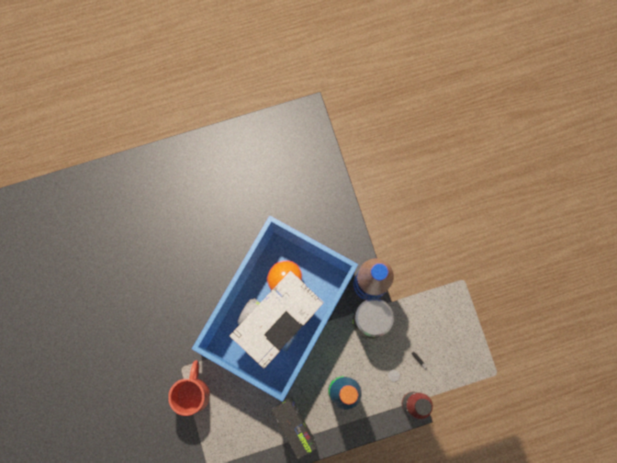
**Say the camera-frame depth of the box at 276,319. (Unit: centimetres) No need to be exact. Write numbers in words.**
One hundred thirty-five centimetres.

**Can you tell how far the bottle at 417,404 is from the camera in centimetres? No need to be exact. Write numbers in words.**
One hundred thirty-three centimetres.

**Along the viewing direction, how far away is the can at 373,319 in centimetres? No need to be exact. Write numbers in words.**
One hundred thirty-seven centimetres.

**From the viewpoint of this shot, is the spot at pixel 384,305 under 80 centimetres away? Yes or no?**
No.

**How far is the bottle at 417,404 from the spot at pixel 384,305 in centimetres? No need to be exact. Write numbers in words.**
Twenty centimetres.

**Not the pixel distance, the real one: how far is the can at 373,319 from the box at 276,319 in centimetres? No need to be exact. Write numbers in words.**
Nineteen centimetres.

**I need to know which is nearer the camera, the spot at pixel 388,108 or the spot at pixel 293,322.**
The spot at pixel 293,322.

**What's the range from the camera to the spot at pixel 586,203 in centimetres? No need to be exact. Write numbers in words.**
Two hundred thirty-four centimetres.

